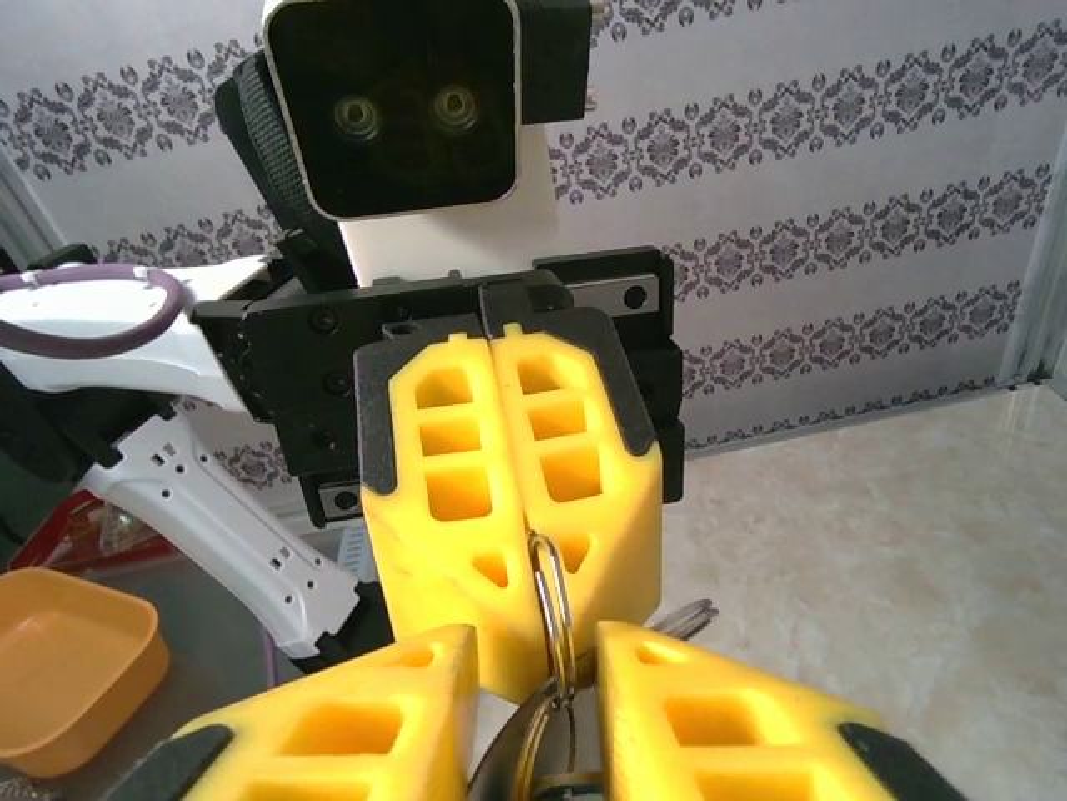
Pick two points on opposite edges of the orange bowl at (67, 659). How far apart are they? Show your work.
Real span: about 18.5 cm
Opposite edges: (85, 581), (85, 763)
Apparent span = 763 - 581 = 182 px
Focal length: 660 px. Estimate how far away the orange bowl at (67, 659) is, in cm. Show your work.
Depth = focal length * real span / apparent span = 660 * 18.5 / 182 = 67.1 cm
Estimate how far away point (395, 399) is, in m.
0.120
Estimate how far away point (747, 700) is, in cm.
7.0
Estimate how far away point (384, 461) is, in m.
0.110
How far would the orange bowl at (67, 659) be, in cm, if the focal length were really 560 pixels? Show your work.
Depth = focal length * real span / apparent span = 560 * 18.5 / 182 = 56.9 cm
